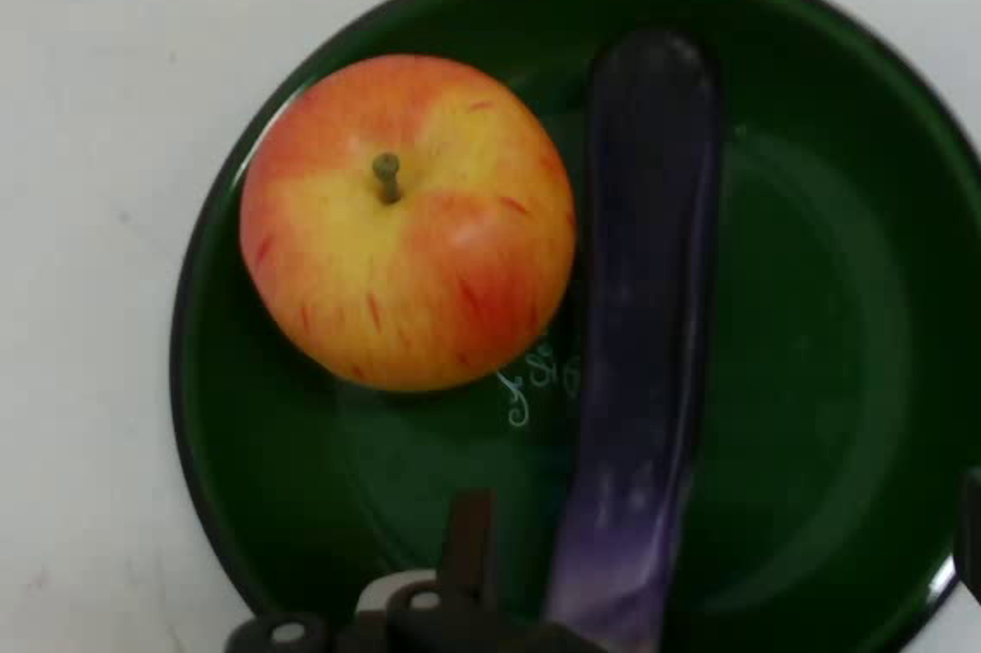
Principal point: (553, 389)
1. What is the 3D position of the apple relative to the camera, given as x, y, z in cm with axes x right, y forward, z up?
(-3.3, 24.0, 3.7)
